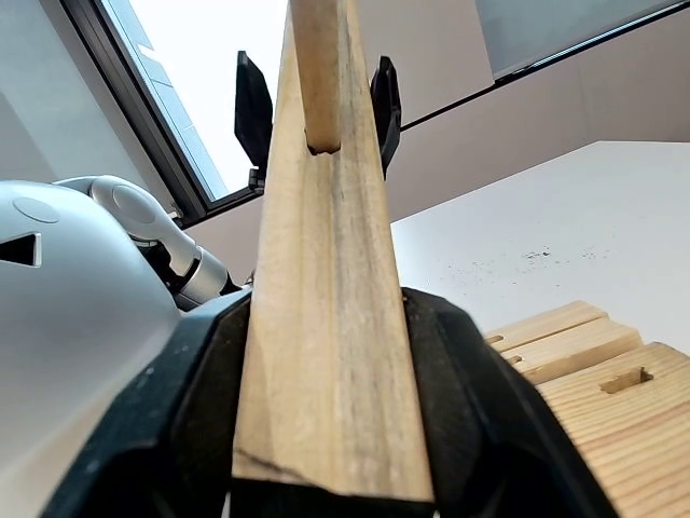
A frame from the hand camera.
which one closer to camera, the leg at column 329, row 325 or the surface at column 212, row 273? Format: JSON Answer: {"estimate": "leg at column 329, row 325"}
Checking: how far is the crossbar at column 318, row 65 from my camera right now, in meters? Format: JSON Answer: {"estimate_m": 0.095}
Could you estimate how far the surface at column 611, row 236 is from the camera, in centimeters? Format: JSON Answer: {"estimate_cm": 44.1}
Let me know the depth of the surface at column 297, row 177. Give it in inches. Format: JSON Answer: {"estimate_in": 4.2}
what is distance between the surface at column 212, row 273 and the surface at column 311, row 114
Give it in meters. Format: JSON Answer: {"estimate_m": 0.300}
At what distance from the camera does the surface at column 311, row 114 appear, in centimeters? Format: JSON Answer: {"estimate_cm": 10.5}
